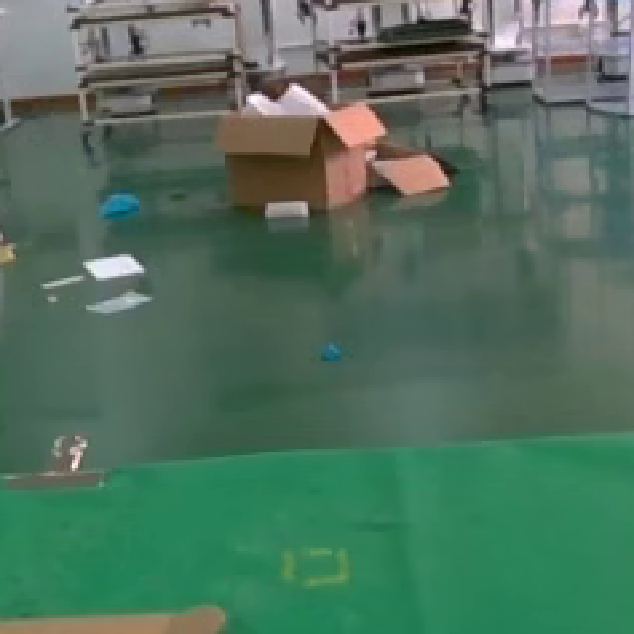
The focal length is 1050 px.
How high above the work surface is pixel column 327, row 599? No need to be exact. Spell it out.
zero inches

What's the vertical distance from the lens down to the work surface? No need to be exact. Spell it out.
fourteen inches

